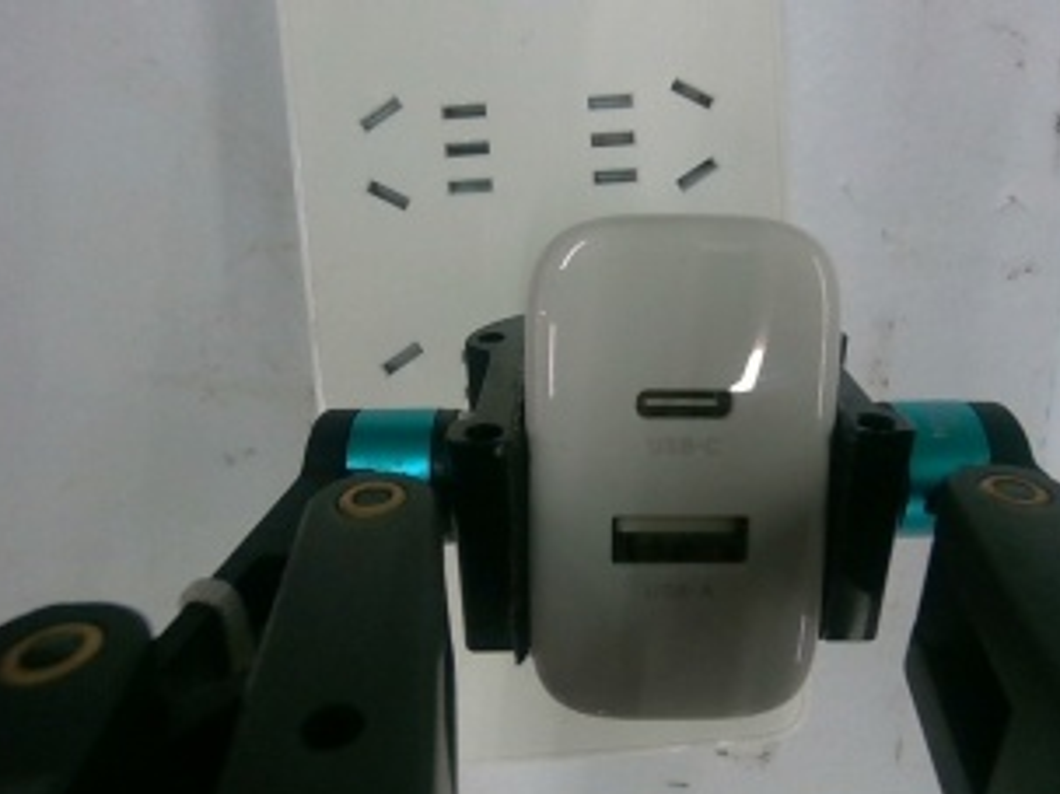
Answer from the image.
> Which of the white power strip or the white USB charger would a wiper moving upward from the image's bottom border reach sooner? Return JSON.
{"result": "the white USB charger"}
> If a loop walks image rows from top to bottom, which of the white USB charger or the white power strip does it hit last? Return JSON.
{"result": "the white USB charger"}
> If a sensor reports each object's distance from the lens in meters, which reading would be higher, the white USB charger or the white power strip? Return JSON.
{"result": "the white power strip"}
